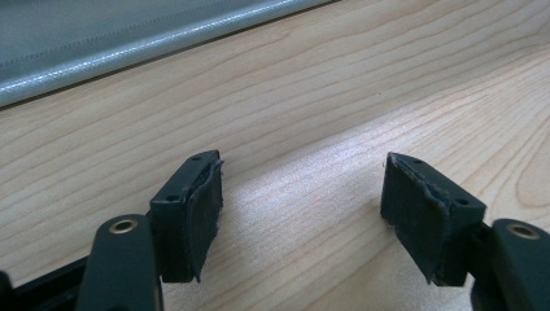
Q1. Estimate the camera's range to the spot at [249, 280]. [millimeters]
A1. about 91 mm

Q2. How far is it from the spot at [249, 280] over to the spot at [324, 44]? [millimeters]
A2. about 121 mm

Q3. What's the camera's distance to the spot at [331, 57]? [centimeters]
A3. about 14 cm

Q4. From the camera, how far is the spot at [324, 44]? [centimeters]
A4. about 15 cm

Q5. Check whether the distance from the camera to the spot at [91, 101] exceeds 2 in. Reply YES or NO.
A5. YES

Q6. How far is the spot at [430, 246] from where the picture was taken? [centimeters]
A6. about 7 cm

